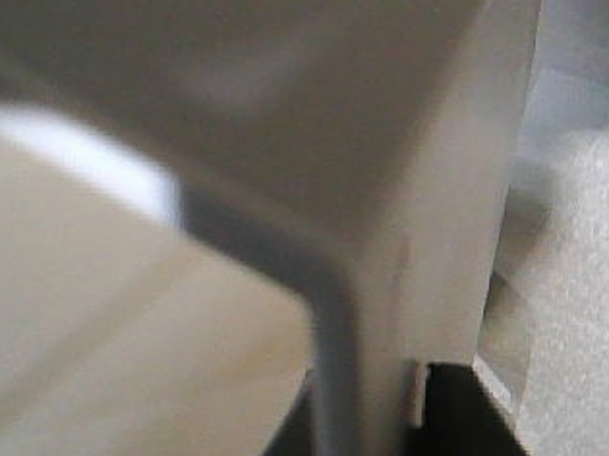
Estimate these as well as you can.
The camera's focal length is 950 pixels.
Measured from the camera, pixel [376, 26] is 4 inches away.
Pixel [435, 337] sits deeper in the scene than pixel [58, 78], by 2 inches.
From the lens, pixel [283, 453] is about 4 inches away.
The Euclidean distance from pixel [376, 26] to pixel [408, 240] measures 1 inch.
